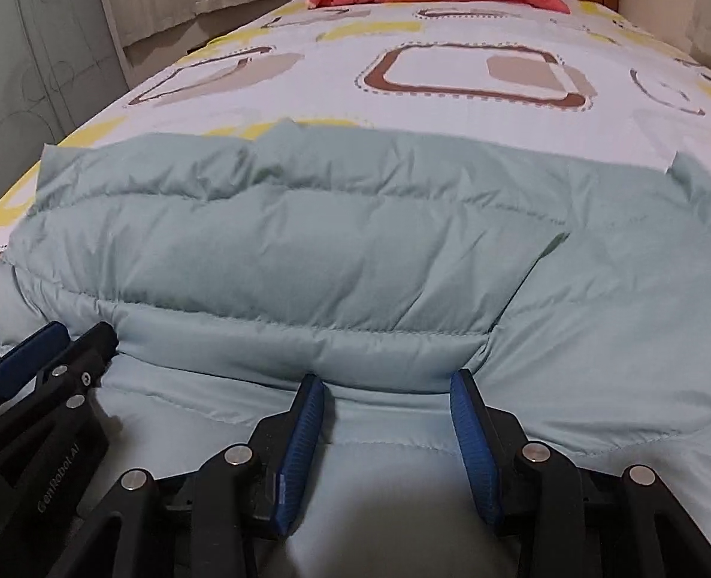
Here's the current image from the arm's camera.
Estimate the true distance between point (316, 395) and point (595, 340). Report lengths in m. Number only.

0.088

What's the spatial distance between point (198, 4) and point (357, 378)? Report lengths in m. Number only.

2.033

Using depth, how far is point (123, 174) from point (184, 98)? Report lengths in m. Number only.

0.339

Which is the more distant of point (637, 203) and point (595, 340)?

point (637, 203)

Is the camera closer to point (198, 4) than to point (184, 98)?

no

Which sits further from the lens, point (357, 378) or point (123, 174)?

point (123, 174)

